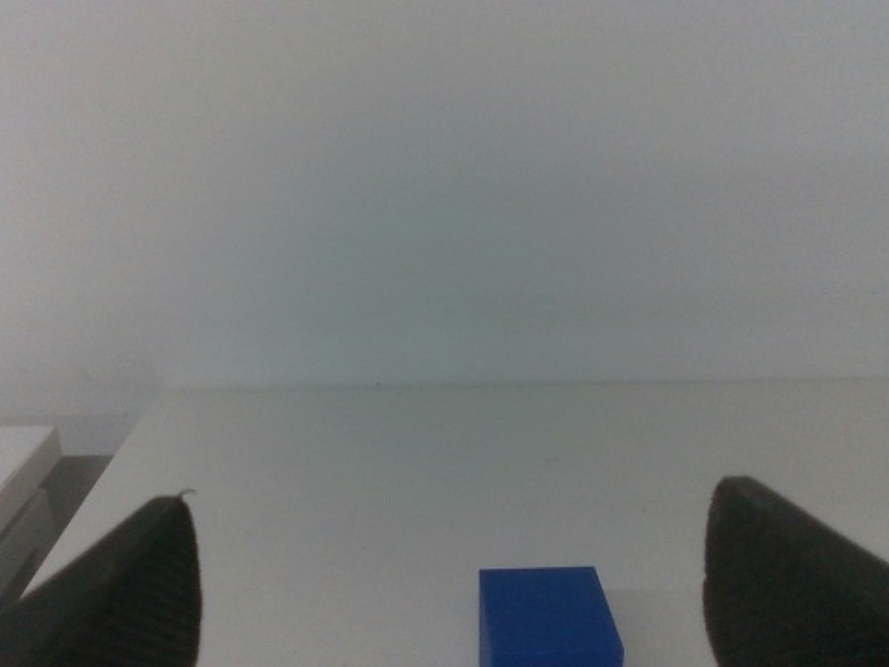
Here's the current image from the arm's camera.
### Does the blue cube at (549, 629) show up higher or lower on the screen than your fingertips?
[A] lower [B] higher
A

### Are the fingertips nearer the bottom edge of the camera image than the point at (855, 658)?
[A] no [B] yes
A

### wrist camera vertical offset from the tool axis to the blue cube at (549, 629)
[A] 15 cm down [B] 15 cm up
A

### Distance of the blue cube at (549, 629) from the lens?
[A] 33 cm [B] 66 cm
A

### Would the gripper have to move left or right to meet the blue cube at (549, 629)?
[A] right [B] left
A

